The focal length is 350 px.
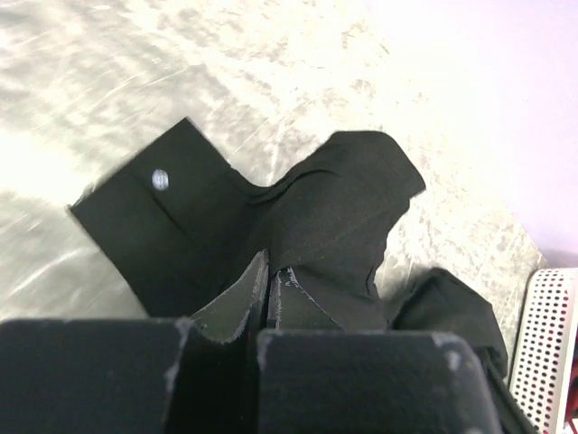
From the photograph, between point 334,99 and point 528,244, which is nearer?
point 334,99

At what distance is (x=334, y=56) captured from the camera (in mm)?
369

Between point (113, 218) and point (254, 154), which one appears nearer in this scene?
point (113, 218)

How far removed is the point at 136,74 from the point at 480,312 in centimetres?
44.6

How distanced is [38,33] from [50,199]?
0.346ft

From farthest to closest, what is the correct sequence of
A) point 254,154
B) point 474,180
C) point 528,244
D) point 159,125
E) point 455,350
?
point 528,244 → point 474,180 → point 254,154 → point 159,125 → point 455,350

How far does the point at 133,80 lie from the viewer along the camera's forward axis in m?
0.26

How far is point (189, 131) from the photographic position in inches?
11.00

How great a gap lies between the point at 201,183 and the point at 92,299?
0.378 ft

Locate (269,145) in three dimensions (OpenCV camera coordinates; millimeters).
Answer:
(-16, -68, 323)

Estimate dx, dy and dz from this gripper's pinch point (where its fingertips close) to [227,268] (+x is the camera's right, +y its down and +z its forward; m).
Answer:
(-0.043, 0.022, 0.137)

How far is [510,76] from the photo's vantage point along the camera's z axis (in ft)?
1.28

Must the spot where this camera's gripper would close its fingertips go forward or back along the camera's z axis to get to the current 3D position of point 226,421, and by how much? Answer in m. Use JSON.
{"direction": "back", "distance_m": 0.088}

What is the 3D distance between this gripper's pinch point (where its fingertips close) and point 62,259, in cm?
16.5

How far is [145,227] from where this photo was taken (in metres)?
0.26

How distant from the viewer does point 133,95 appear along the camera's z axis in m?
0.26

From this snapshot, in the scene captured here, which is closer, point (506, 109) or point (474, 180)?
point (506, 109)

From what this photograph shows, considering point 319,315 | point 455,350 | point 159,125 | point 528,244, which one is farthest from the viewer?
point 528,244

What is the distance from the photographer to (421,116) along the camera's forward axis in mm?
457

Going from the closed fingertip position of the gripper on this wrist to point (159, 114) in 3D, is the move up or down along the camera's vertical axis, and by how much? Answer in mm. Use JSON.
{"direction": "up", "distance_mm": 97}

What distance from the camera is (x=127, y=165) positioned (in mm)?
254

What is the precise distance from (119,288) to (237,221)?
101mm

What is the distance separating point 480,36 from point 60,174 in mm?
408

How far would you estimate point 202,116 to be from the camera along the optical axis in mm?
286

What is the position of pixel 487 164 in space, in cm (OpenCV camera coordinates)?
(30.1, -8.3, 52.9)

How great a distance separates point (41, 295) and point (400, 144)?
389 millimetres

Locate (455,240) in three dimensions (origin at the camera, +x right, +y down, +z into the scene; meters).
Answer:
(0.242, 0.030, 0.507)
